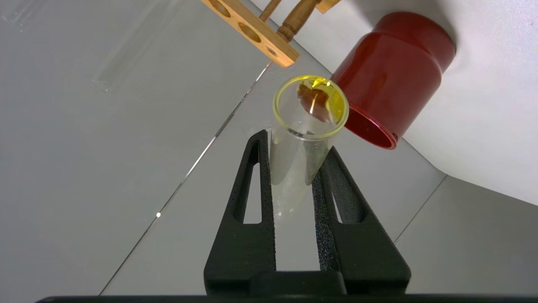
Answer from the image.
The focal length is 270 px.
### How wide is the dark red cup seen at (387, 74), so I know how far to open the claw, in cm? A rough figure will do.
Roughly 7 centimetres.

